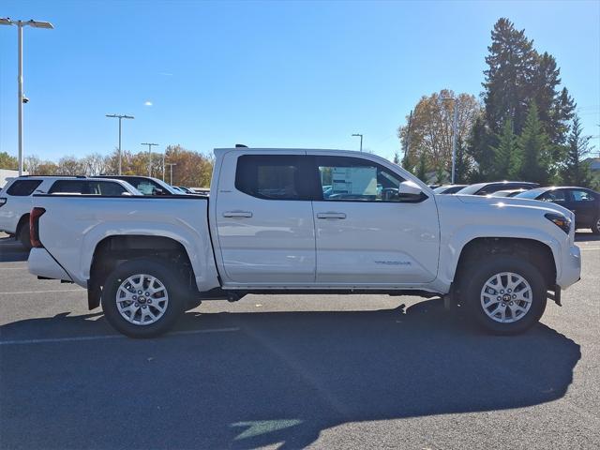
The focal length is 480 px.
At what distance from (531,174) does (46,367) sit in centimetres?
3182

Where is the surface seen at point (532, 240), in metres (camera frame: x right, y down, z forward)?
(2.58, 0.17, 5.34)

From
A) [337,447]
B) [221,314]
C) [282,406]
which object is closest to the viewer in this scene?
[337,447]

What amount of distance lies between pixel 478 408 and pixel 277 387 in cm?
154

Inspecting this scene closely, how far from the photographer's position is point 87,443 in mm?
3076

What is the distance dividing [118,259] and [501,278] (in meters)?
4.22

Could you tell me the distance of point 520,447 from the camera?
3020mm

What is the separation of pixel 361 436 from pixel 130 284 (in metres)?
3.03

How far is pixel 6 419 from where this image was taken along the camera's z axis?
339 centimetres

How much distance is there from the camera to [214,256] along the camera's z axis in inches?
203

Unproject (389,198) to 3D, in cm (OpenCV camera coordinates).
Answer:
(97, -29, 525)

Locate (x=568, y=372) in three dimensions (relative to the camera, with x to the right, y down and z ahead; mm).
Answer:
(2357, 1296, 4238)

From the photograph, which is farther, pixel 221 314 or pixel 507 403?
pixel 221 314

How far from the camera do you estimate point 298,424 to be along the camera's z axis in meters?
3.32

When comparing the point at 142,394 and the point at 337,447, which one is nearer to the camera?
the point at 337,447

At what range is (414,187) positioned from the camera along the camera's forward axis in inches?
200

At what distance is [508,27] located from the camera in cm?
5072

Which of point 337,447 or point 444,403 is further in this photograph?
point 444,403

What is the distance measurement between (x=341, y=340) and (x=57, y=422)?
2.77 meters

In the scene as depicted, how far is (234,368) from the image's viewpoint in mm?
4324

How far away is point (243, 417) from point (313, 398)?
0.58m

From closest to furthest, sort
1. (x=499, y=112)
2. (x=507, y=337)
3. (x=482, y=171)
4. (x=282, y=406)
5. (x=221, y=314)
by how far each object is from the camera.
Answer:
1. (x=282, y=406)
2. (x=507, y=337)
3. (x=221, y=314)
4. (x=482, y=171)
5. (x=499, y=112)

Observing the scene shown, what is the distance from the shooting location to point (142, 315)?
16.9 ft
